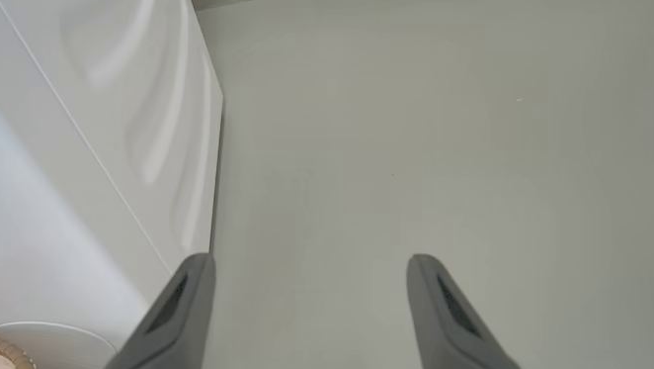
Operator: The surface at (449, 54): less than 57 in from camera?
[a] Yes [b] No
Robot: [a]
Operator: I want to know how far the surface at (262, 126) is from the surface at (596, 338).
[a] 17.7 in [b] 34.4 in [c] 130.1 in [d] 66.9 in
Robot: [a]
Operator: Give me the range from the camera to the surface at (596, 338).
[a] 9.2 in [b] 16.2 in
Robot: [b]
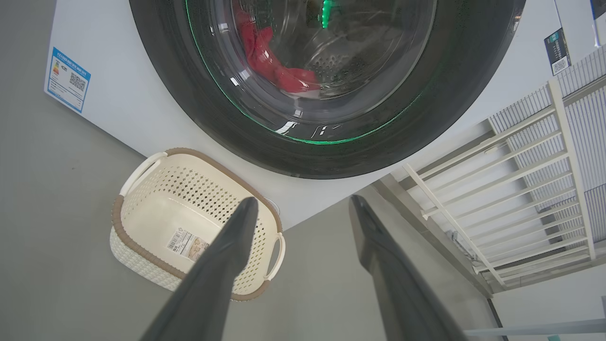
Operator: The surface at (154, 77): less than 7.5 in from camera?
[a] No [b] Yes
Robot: [a]
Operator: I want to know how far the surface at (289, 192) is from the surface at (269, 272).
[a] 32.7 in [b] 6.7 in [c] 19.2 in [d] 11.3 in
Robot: [b]
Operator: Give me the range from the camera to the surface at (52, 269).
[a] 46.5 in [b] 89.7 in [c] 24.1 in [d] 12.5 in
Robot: [d]
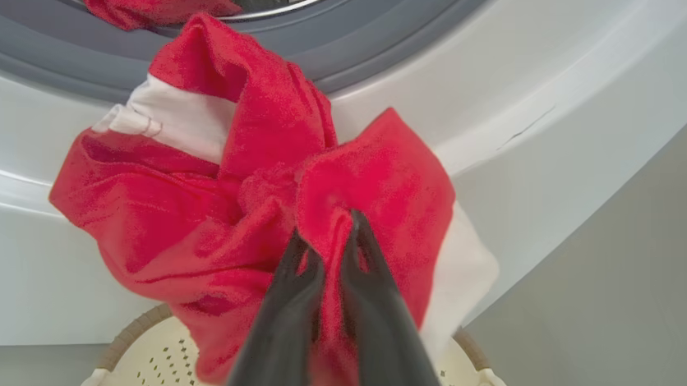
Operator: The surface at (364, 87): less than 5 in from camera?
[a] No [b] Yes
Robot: [a]
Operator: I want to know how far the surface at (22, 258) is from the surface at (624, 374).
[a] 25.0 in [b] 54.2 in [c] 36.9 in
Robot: [a]
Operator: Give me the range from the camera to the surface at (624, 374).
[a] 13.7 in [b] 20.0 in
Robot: [b]
